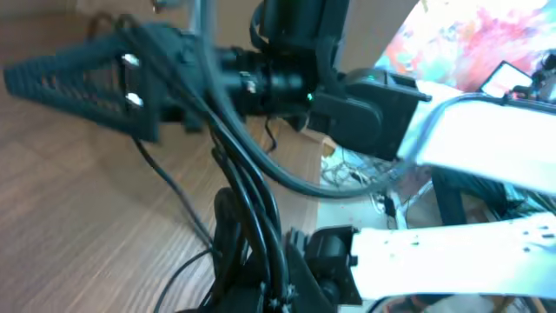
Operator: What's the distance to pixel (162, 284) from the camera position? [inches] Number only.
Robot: 14
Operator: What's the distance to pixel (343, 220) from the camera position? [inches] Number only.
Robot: 74
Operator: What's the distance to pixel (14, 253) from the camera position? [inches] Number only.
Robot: 12
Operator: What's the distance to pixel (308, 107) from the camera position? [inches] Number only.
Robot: 10
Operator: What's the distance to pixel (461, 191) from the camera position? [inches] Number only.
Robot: 56
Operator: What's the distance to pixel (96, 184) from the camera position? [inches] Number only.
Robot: 17
